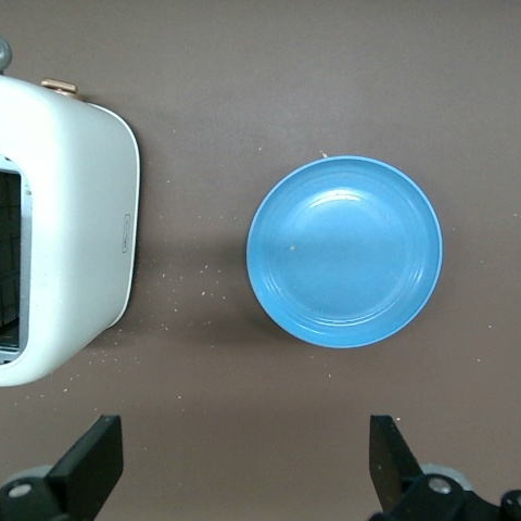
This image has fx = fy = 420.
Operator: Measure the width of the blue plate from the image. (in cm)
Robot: About 19.9 cm.
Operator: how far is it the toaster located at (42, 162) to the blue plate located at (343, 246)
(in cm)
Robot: About 28.6 cm.
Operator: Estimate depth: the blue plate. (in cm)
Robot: About 44.4 cm.
